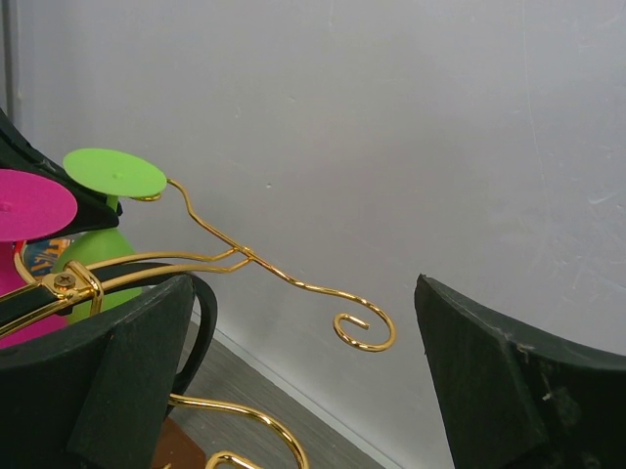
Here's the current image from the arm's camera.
**Question:** Could you check which is nearer to the camera, the surface at (87,364) or the surface at (290,64)?
**Answer:** surface at (87,364)

**Question:** Which has the lower depth value, the surface at (544,412) or the surface at (147,100)?
**Answer:** surface at (544,412)

**Question:** In the actual world, the surface at (544,412) is how far from the surface at (433,454), in mm? Just the number.
**Answer:** 471

